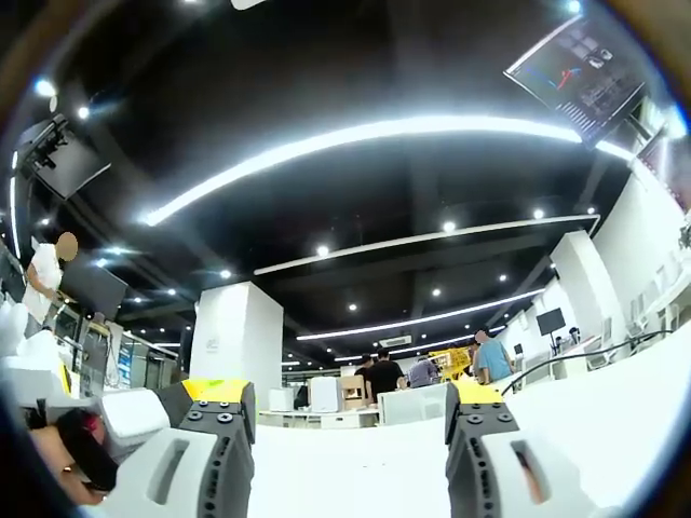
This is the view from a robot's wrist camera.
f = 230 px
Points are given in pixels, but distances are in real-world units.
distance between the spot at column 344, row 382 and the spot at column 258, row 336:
1.35 metres
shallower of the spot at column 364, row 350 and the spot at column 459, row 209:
the spot at column 459, row 209
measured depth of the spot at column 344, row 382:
2.88 metres
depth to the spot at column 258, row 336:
2.91 metres
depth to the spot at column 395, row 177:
2.38 metres
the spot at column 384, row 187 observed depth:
2.50 metres
